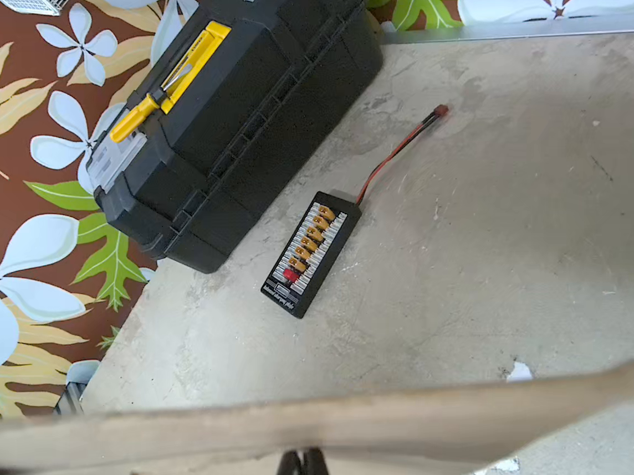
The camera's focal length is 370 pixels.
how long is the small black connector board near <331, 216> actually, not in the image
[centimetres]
14.1 centimetres.
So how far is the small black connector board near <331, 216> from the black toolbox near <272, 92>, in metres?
0.157 metres.
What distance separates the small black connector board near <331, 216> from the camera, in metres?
0.454 metres.
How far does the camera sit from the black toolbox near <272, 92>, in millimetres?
451 millimetres.
